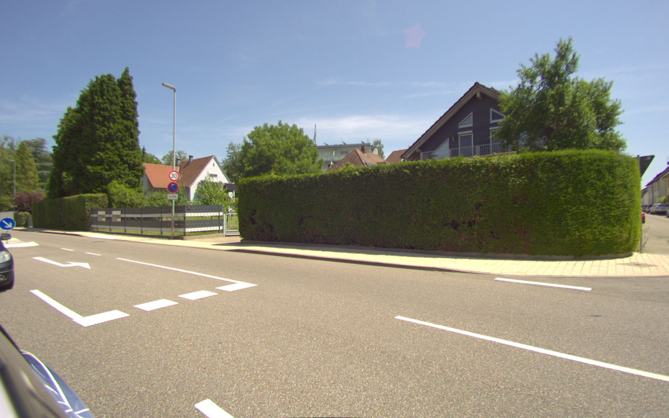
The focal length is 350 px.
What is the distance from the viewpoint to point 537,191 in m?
9.24

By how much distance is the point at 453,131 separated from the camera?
75.9 feet

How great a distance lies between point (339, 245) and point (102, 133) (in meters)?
28.3

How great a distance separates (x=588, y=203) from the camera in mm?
9272

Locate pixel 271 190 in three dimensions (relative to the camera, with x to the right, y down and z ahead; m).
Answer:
(-2.30, -0.66, 13.96)

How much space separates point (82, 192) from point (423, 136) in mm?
28888

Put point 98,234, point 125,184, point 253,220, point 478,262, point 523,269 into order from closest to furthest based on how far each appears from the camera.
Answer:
point 523,269
point 478,262
point 253,220
point 98,234
point 125,184

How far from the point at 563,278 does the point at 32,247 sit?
2110 centimetres

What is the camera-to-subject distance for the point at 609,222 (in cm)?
944

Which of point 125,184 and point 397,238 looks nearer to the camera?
point 397,238

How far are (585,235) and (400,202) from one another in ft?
16.2

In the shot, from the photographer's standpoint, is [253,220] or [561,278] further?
[253,220]

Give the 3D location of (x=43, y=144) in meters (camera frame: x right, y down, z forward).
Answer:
(-57.27, -12.29, 69.57)

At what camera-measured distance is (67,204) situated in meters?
29.5

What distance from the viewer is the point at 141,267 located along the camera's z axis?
31.1 feet

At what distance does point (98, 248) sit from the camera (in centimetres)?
1554

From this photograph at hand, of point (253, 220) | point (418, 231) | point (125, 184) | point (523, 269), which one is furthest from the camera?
point (125, 184)

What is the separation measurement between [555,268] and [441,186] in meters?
3.38

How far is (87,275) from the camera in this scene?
855 centimetres

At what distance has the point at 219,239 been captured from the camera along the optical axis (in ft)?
62.2

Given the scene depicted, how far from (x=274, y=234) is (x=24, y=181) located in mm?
58817

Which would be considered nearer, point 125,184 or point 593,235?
point 593,235

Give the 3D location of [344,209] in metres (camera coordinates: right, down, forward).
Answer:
(0.51, 0.07, 11.73)
